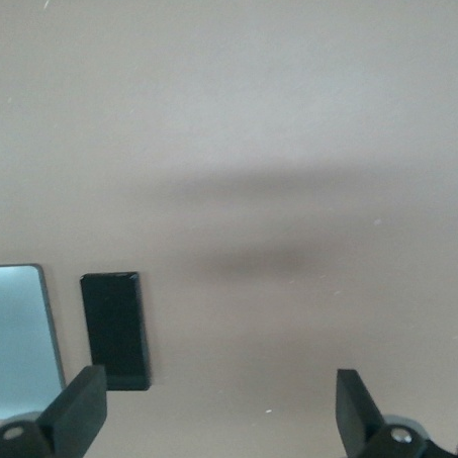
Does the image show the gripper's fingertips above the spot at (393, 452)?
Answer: Yes.
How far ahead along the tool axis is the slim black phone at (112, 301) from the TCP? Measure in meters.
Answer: 0.316m in the pointing direction.
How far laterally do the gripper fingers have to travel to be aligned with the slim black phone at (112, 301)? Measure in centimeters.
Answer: That's 15.8cm to the left.
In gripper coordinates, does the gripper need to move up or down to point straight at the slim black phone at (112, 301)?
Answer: Move down.
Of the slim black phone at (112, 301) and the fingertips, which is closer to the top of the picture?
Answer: The slim black phone at (112, 301) is closer to the top edge than the fingertips.
